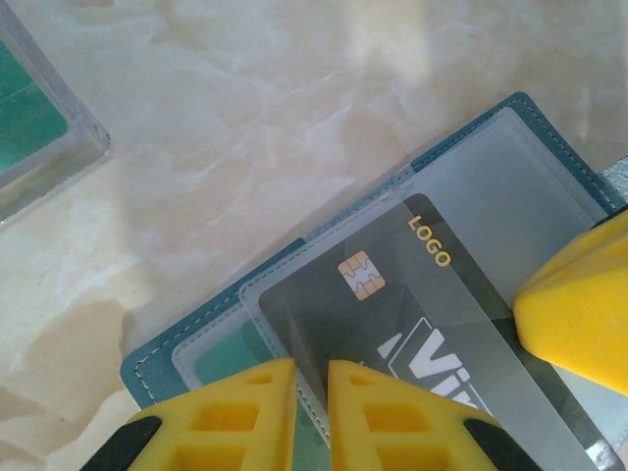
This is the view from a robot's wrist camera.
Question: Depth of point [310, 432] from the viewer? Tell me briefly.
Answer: Depth: 97 mm.

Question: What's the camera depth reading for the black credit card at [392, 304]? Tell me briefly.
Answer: Around 106 mm.

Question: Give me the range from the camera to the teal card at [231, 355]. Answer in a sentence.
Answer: It's 98 mm away.

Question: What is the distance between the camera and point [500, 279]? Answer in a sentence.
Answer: That's 116 mm.

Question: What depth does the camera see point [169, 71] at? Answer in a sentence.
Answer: Point [169, 71] sits about 117 mm away.

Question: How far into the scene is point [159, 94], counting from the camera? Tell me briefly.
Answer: 114 mm, roughly.

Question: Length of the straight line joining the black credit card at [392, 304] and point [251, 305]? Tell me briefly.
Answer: Estimated: 38 mm.

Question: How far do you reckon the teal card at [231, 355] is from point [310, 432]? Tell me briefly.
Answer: About 28 mm, straight-line.

